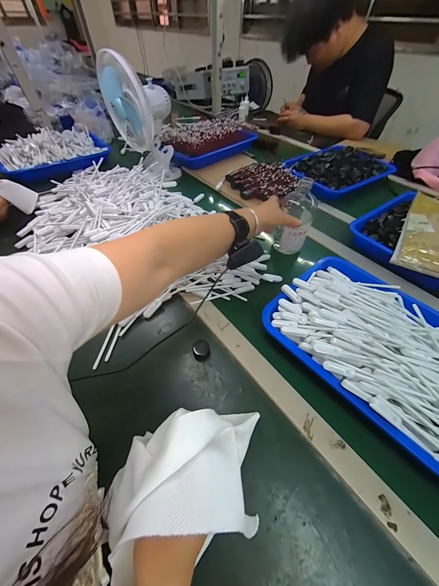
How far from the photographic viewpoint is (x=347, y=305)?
1.270 ft

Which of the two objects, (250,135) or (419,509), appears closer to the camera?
(419,509)

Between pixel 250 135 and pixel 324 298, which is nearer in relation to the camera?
pixel 324 298

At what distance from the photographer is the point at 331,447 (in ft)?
1.003

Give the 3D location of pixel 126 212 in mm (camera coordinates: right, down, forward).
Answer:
(-239, -206, 564)

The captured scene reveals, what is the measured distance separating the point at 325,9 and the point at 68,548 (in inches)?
62.63

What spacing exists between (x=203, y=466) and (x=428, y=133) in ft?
7.990

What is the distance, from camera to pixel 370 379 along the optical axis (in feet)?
1.054

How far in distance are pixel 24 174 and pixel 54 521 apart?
0.979 metres

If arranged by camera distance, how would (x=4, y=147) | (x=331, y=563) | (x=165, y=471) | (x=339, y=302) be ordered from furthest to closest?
1. (x=4, y=147)
2. (x=339, y=302)
3. (x=331, y=563)
4. (x=165, y=471)

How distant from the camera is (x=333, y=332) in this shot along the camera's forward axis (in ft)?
1.172

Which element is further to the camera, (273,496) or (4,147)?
(4,147)

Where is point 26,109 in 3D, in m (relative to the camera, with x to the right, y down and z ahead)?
(-0.822, -0.780, 0.934)

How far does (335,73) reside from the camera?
104.6 centimetres

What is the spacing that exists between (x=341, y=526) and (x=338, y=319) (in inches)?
10.37

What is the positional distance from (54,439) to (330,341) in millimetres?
370

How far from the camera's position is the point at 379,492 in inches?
10.90

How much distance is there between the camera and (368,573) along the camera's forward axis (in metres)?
0.238

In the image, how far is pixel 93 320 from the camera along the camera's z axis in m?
0.224

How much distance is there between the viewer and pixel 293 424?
322mm

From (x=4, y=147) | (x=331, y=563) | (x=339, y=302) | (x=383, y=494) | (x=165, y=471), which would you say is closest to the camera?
(x=165, y=471)

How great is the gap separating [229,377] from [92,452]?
20.1 centimetres

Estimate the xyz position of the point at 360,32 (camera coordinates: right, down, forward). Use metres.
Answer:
(0.630, -1.164, 0.980)
